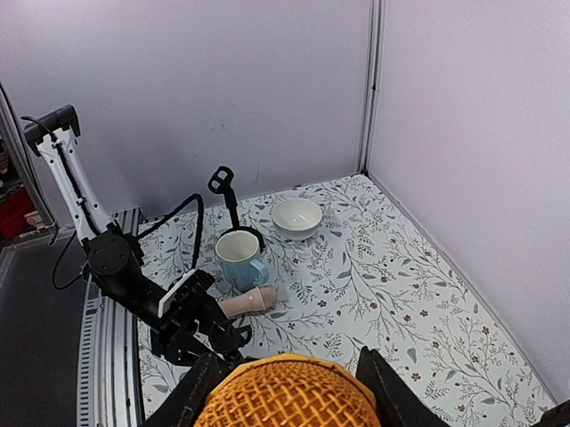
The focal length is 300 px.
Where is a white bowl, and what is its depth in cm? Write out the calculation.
Position in the image: (297, 217)
Endpoints: (272, 219), (321, 219)
Size in pixels = 321 - 272 = 49 px
True size: about 11.6 cm
Depth = focal length * true size / size in pixels = 300 * 11.6 / 49 = 71.0 cm
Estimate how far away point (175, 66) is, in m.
0.647
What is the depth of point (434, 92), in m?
0.608
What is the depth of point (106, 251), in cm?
32.4
